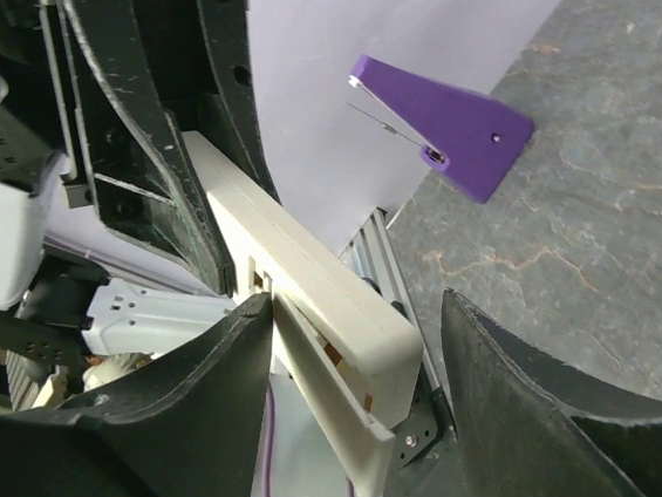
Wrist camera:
What's the length of the vector from the thin white cover plate at (336, 413) to the spot at (471, 84) in centimeters? Tell me briefly.
Answer: roughly 66.6 centimeters
Which is the closer of the two, the thin white cover plate at (336, 413) or the spot at (553, 265)? Tell me briefly.
Answer: The thin white cover plate at (336, 413) is closer to the camera.
Using depth, how far is the purple clip at (469, 131) from the spot at (446, 285) in centimeters? Tell me briefly.
Answer: Close to 17.3 centimeters.
Where along the depth axis is the spot at (209, 458), counting from the camera in centimeters? Tell me briefly.
Answer: About 8.3 centimeters.
how far apart the spot at (553, 265) and the spot at (209, 458)
Give it in centimeters. Tell me briefly.
Answer: Close to 42.8 centimeters.
Need depth of the purple clip at (469, 131) from the camera. Give it in centimeters. Tell me briefly.
Answer: 54.1 centimeters or so.
